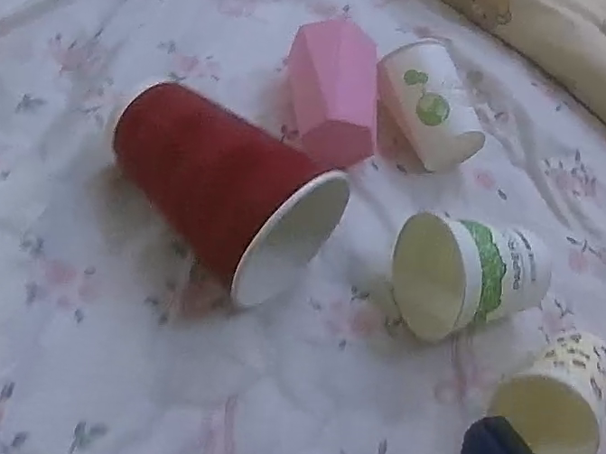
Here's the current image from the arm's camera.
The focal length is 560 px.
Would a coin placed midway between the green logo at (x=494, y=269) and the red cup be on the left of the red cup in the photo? no
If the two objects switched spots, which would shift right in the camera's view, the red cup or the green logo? the red cup
